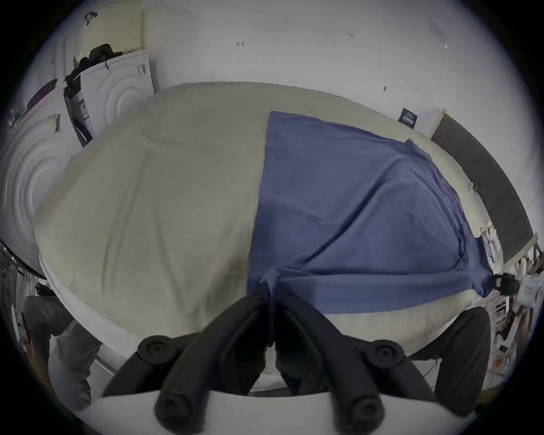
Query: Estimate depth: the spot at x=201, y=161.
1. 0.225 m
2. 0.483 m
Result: 1. 0.225 m
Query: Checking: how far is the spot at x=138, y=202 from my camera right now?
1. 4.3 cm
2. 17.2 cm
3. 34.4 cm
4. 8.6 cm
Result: 2. 17.2 cm
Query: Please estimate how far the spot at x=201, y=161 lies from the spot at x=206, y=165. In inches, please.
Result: 0.6 in.
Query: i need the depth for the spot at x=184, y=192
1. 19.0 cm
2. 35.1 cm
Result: 1. 19.0 cm
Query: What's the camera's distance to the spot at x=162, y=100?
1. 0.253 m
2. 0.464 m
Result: 2. 0.464 m
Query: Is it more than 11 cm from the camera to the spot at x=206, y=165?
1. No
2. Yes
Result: 2. Yes
